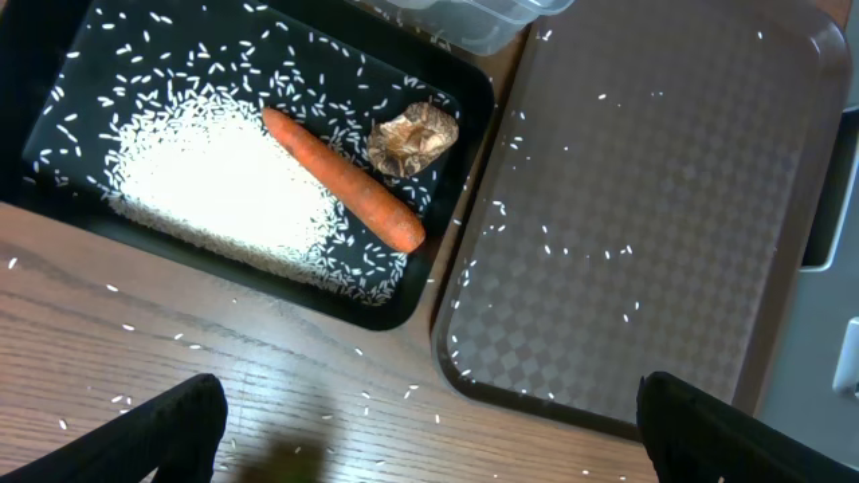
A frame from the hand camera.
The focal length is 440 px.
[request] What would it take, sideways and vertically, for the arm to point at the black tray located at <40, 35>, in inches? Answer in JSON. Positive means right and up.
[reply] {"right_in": -9.1, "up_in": 2.7}
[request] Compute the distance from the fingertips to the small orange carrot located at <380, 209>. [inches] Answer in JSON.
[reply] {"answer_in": 8.0}
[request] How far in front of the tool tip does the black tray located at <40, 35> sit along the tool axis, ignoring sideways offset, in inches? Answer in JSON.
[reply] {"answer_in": 8.3}
